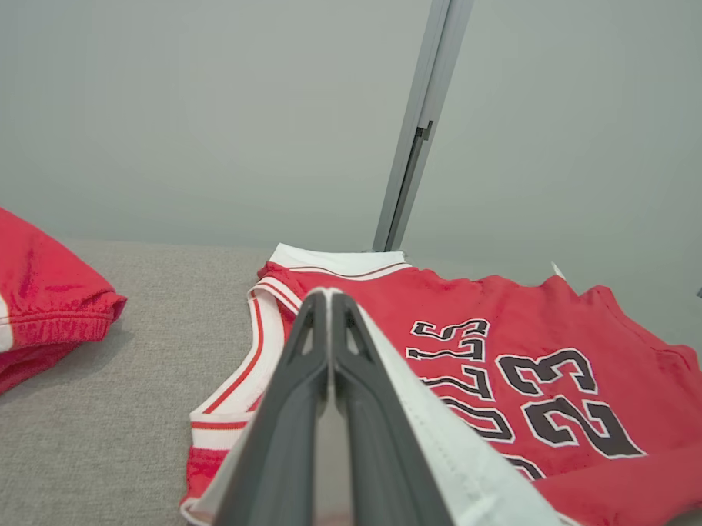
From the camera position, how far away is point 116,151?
21.87 inches

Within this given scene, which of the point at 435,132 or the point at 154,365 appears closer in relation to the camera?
the point at 154,365

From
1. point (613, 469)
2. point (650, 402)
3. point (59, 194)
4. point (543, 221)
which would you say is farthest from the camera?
point (543, 221)

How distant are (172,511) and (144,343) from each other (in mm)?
118

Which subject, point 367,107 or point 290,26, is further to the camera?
point 367,107

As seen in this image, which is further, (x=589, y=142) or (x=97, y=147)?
(x=589, y=142)

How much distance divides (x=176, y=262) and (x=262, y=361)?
15.9 cm

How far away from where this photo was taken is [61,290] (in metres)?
0.21

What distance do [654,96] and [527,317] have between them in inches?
27.10

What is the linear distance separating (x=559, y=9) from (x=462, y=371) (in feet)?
2.15

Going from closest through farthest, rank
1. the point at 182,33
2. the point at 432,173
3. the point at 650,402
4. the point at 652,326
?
the point at 650,402, the point at 652,326, the point at 182,33, the point at 432,173

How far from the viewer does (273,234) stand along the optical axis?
27.20 inches

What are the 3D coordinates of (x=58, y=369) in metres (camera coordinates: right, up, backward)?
(-0.179, -0.066, -0.222)

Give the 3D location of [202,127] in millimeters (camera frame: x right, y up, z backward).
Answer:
(-231, 210, -569)

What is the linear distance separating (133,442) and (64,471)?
0.104 feet

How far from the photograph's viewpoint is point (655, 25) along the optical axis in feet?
2.18

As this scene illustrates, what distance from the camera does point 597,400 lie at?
28.7cm

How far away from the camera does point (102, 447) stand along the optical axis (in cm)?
18.9

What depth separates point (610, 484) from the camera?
0.21m

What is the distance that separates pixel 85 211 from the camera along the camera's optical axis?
0.59 metres

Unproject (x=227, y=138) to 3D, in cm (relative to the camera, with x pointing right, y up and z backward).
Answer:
(-19.7, 19.7, -58.7)

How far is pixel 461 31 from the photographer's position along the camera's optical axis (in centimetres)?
59.4

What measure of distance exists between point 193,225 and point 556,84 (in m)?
0.69
